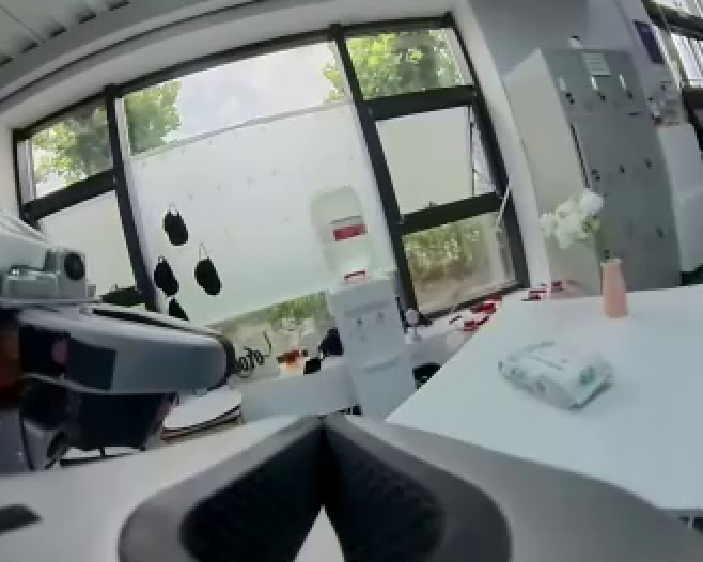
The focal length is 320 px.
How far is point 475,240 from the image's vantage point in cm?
230.9

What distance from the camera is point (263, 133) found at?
6.544 ft

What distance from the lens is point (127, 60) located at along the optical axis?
5.036ft

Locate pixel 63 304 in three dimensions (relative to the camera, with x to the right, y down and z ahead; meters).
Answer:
(-0.169, 0.017, 0.148)

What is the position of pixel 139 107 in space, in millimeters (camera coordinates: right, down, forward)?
(-1506, -1234, 1825)

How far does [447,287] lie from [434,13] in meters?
2.12

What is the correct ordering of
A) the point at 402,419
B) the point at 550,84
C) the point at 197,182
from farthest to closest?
the point at 197,182 > the point at 550,84 > the point at 402,419

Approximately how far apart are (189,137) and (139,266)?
945mm

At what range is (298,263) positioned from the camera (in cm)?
208.5

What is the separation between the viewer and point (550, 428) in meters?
0.42

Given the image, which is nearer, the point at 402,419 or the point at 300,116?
the point at 402,419

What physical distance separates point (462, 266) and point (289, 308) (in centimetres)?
127.3

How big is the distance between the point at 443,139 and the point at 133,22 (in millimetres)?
2238

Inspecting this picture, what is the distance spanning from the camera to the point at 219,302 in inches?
80.04

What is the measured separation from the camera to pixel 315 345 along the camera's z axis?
203.6 centimetres

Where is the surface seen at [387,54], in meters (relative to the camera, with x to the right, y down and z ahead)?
(0.298, -1.660, 2.053)

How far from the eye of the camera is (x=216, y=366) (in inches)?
5.92

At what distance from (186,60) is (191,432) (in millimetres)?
2365

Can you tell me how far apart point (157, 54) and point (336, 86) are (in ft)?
4.15

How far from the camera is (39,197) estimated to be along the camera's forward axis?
1708 millimetres

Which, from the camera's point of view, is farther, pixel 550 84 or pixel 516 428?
pixel 550 84

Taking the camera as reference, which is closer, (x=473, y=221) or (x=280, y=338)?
(x=280, y=338)

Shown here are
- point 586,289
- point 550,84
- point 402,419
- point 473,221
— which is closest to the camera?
point 402,419
